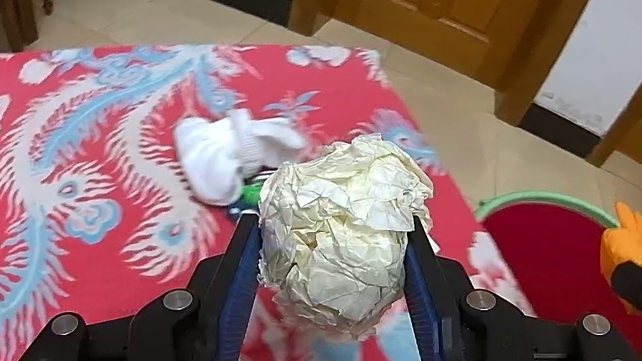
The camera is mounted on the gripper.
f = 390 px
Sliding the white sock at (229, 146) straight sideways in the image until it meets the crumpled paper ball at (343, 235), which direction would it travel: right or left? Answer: Right
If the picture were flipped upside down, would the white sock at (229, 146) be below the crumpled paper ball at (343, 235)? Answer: Yes
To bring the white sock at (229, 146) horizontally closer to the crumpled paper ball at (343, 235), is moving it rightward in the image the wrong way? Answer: No
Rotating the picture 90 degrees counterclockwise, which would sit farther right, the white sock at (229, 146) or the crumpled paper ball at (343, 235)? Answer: The crumpled paper ball
